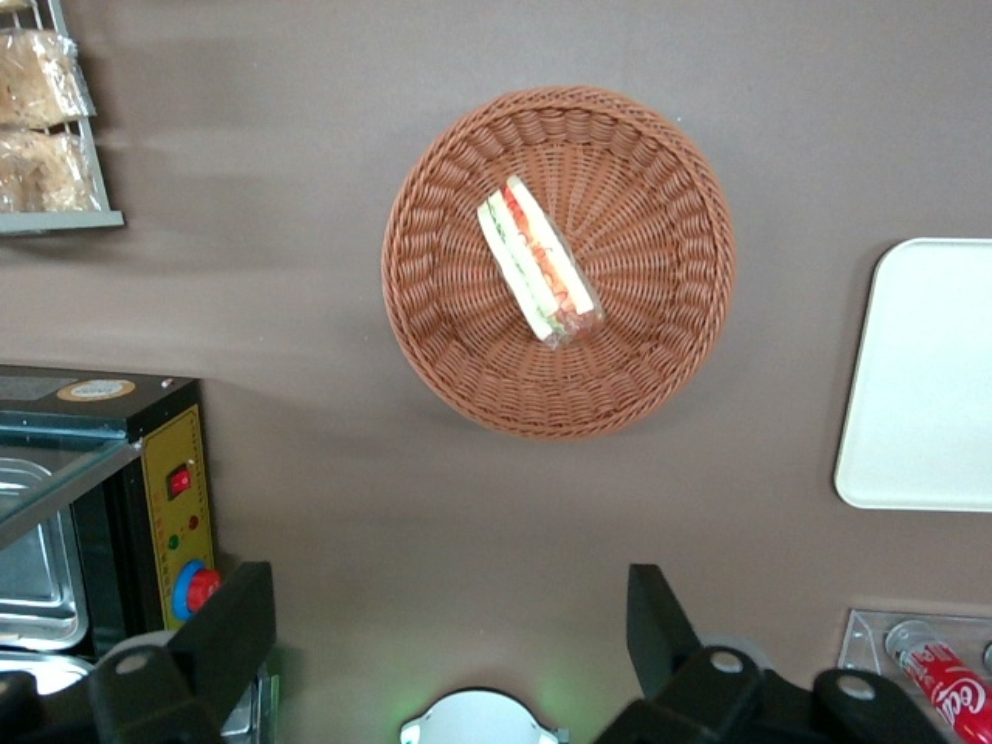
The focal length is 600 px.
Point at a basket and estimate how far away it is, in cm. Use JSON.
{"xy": [650, 340], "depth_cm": 55.2}
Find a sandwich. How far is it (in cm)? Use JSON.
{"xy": [537, 264], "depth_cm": 45.1}
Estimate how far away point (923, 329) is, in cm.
55.2
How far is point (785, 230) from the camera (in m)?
0.53
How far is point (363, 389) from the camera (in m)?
0.60
